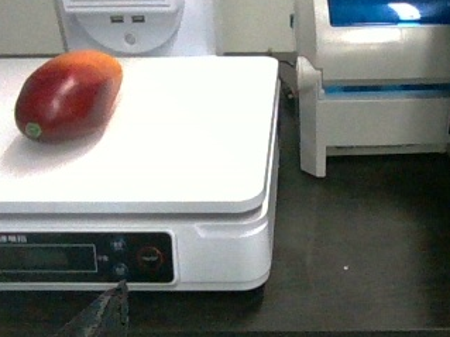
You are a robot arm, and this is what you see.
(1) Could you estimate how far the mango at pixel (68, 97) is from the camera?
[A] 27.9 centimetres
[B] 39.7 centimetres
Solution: [B]
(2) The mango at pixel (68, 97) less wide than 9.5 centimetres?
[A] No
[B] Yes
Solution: [B]
